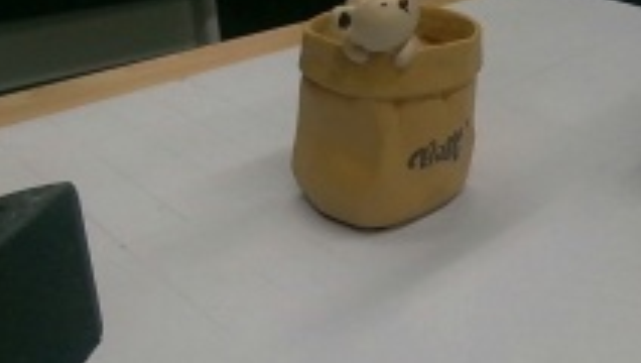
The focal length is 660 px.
Comparing how far the surface at 55,195 and the pouch seen at 388,125 are from the camera, the nearer is the surface at 55,195.
The surface at 7,110 has a depth from the camera of 443 millimetres.
Of the surface at 479,279 and the surface at 116,219, the more distant from the viewpoint is the surface at 116,219.
The z-distance from the camera to the surface at 176,310 is 243 millimetres.
